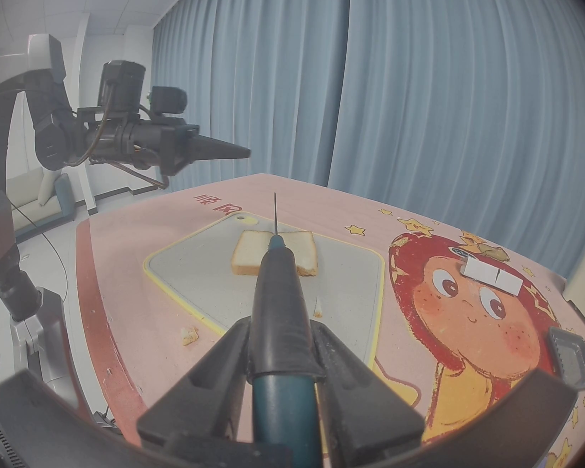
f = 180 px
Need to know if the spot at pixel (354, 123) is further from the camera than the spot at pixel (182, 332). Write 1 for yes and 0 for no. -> 1
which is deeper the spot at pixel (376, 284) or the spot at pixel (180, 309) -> spot at pixel (376, 284)
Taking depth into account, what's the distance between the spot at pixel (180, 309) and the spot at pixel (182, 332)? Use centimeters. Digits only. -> 2.6
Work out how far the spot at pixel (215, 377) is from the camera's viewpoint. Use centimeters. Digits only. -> 5.0
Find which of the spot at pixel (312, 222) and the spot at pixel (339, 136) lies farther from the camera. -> spot at pixel (339, 136)
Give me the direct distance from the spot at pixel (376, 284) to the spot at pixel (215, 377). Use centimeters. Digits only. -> 19.1
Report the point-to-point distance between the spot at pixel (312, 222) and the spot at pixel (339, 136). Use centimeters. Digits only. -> 75.1
